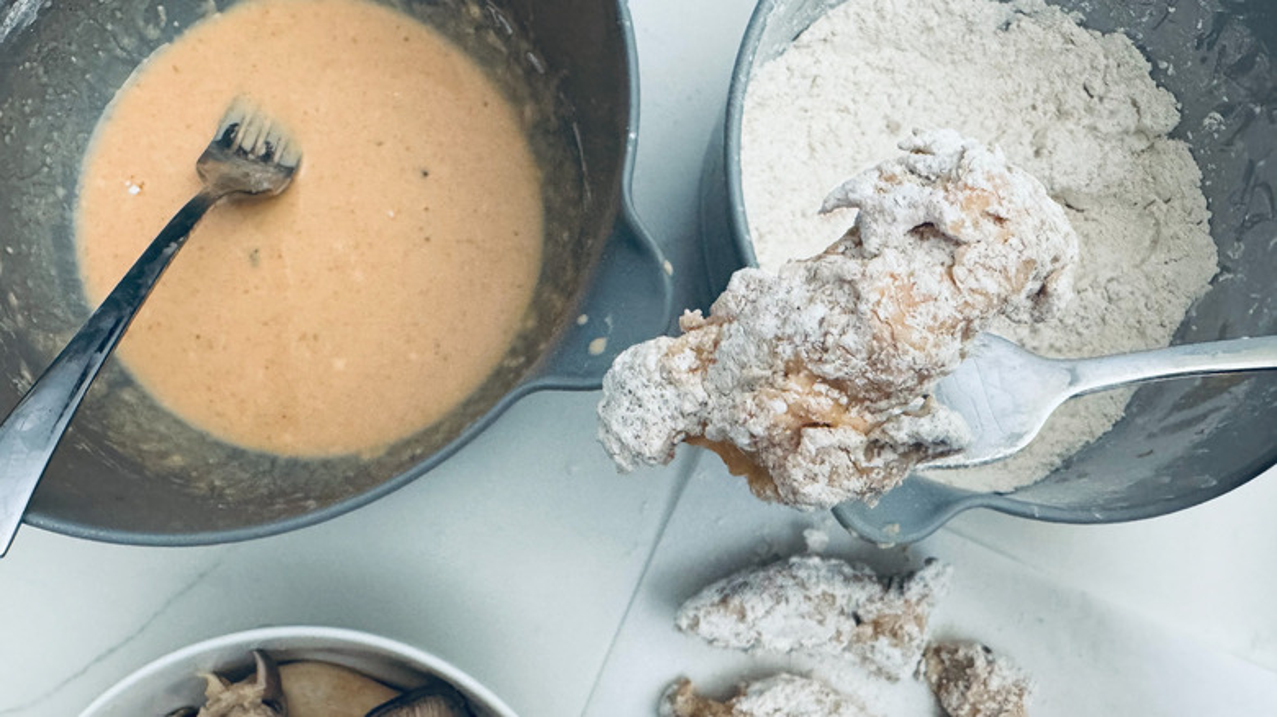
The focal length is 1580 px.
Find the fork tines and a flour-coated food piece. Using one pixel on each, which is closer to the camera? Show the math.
Fork tines: pixel (256, 135), depth ≈ 43.7 cm
Flour-coated food piece: pixel (852, 331), depth ≈ 32.2 cm
Depths: 32.2 < 43.7
Closer: flour-coated food piece
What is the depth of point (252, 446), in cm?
43.6
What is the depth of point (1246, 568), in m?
0.47
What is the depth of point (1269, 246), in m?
0.43
